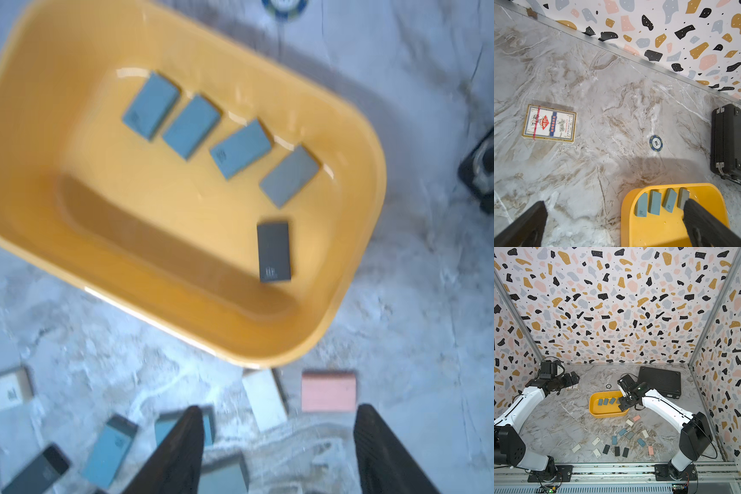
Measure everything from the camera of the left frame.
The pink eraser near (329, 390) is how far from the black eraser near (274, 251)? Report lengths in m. Just about 0.113 m.
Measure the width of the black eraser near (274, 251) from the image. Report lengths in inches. Close to 1.0 in.
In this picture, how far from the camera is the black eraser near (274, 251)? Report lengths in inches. 9.0 in from the camera.
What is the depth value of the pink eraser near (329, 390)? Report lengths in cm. I'd say 23.4 cm.
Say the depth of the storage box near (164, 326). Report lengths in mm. I'd estimate 174 mm.
